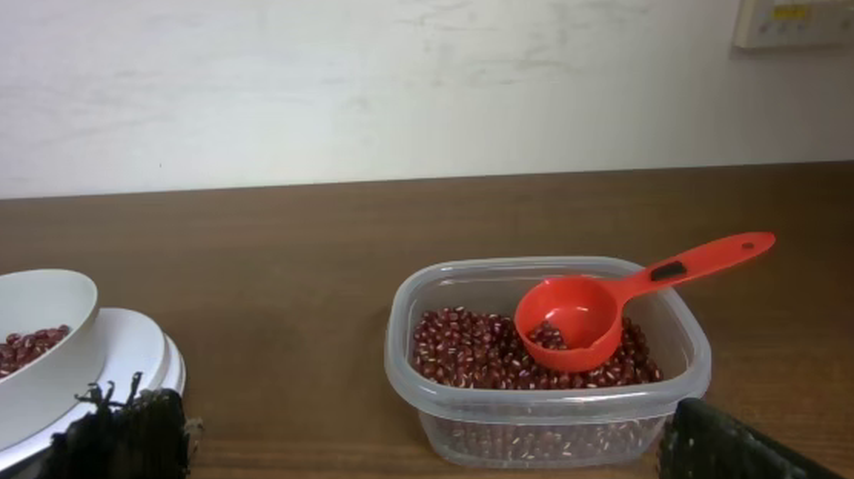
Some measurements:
The gap between the jaw tips and the scoop is about 23 centimetres.
The camera is separated from the bowl at (x=22, y=301) by 32 centimetres.
Relative to my fingers, the bowl at (x=22, y=301) is on my left.
